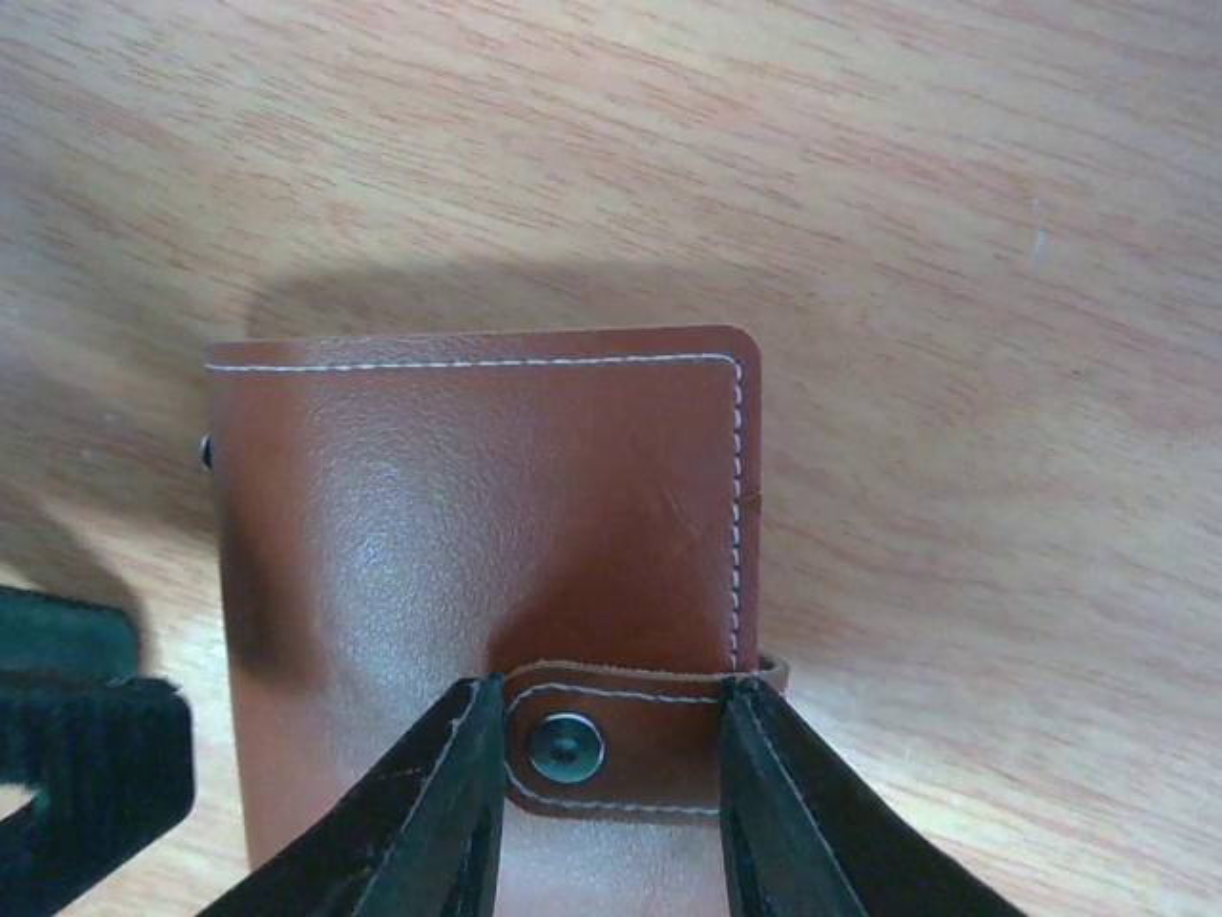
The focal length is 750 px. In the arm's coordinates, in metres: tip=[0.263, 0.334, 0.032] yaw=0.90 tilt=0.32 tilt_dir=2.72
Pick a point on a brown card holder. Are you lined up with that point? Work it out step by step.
Brown card holder: pixel (527, 507)
Going straight down, the gripper lands at: (610, 719)
Gap right in the image ≈ -0.011 m
Gap up in the image ≈ 0.027 m
Image right, in the arm's axes = (cos(yaw), sin(yaw)) = (cos(0.90), sin(0.90)) = (0.622, 0.783)
Image up, in the arm's axes = (-sin(yaw), cos(yaw)) = (-0.783, 0.622)
Move = gap right · image right + gap up · image up = -0.011 · (0.622, 0.783) + 0.027 · (-0.783, 0.622) = (-0.028, 0.008) m
Target = tip + move = (0.263, 0.334) + (-0.028, 0.008) = (0.235, 0.342) m
Distance to move = √((-0.028)² + 0.008²) = 0.029 m
Lined up (within 0.02 m)? 0.029 ≥ 0.02, so no
